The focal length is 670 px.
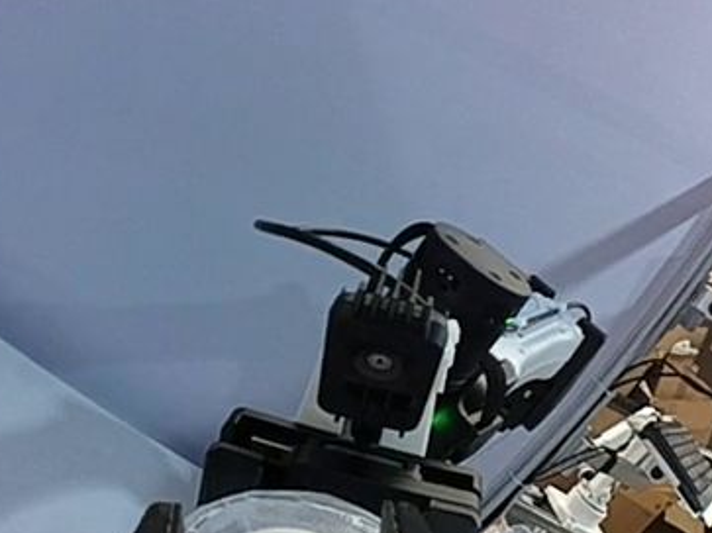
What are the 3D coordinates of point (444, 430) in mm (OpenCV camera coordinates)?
(48, 88, 352)

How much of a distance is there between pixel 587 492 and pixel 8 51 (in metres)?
1.486

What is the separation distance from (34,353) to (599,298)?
76.4 cm

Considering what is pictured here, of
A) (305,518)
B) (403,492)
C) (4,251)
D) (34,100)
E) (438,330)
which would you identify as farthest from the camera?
(4,251)

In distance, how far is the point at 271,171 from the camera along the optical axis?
2.561 ft

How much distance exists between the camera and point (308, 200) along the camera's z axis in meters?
0.796

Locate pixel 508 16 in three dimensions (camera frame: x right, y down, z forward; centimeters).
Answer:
(19.0, -29.5, 75.3)

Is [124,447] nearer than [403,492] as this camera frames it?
No

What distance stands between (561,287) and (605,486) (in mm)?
848

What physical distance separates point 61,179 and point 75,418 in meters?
0.294

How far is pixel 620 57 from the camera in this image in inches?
30.67

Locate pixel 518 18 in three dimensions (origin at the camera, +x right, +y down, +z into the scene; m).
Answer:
(0.202, -0.293, 0.754)

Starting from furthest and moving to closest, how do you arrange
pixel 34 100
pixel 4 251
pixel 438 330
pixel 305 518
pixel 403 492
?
pixel 4 251
pixel 34 100
pixel 403 492
pixel 438 330
pixel 305 518

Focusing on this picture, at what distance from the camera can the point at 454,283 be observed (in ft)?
0.935

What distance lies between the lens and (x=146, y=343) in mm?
828

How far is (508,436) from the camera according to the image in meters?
0.928

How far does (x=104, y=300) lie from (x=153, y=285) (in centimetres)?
7.0

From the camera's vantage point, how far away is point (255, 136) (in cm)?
76.7

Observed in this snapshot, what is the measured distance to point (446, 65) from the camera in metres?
0.765

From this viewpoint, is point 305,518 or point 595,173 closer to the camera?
point 305,518

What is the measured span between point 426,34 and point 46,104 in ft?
1.533

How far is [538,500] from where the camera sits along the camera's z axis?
1485 millimetres

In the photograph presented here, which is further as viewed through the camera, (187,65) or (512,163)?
(512,163)
